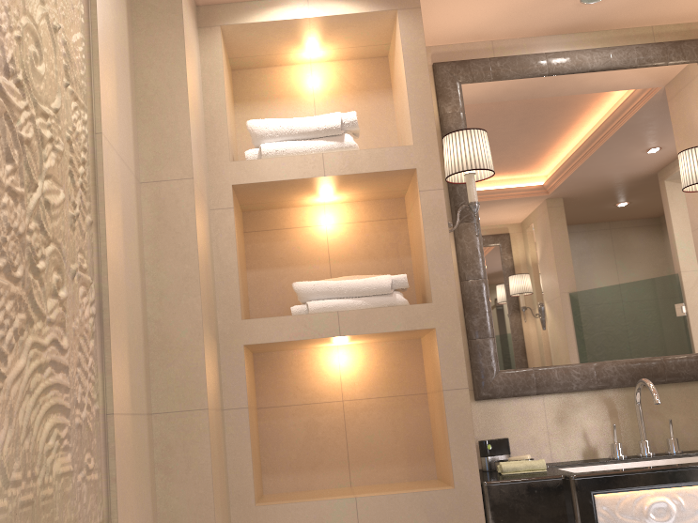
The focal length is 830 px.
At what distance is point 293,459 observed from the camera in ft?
9.56

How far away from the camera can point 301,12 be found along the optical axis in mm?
2814

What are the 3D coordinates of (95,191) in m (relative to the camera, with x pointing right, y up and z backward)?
(-0.57, 0.16, -1.85)

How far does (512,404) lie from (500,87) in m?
1.22

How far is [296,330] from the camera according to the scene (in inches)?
103

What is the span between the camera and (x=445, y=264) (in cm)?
268

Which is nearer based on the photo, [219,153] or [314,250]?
[219,153]

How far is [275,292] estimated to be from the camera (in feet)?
9.89

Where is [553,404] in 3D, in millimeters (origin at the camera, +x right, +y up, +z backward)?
(745, -521, -3103)

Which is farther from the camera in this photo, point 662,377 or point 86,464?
point 662,377

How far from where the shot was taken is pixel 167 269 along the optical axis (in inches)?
89.2

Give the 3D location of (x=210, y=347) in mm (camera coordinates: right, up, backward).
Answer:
(-397, -248, -2376)

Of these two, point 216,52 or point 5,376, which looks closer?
point 5,376

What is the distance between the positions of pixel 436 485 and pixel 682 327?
1.16 m

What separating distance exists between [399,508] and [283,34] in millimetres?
1636

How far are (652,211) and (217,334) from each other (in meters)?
1.74

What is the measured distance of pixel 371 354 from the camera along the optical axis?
2.99 metres

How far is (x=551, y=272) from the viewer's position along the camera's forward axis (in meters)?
3.17

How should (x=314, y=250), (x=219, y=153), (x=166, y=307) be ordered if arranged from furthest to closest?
1. (x=314, y=250)
2. (x=219, y=153)
3. (x=166, y=307)

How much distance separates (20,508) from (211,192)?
1.56 meters

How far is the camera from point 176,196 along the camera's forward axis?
230 centimetres

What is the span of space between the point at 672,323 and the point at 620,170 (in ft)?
1.99

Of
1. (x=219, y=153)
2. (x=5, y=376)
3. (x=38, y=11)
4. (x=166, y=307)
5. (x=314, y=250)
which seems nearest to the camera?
(x=5, y=376)
